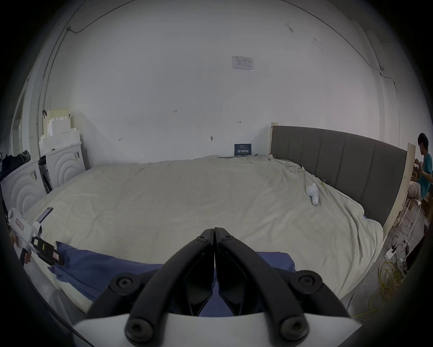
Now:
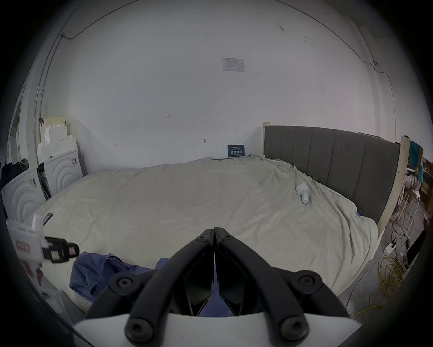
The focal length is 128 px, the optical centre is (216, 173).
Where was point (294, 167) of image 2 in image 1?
[302, 168]
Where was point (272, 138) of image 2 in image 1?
[280, 138]
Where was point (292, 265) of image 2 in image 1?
[306, 265]
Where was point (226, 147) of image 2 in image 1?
[233, 145]
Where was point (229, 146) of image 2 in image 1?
[235, 145]
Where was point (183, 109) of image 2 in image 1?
[191, 106]
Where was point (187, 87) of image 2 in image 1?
[196, 83]
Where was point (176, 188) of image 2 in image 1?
[184, 184]
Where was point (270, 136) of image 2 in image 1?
[278, 136]
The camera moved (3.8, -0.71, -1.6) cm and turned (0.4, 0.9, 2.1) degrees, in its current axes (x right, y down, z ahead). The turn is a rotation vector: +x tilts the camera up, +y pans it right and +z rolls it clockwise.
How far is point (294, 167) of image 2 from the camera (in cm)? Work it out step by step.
Match in image 1: (302, 168)
Lens distortion: too large to triangulate
Depth ≈ 72.3 cm
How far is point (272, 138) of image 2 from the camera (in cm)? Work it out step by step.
Match in image 1: (280, 138)
Lens distortion: too large to triangulate
Depth ≈ 99.6 cm
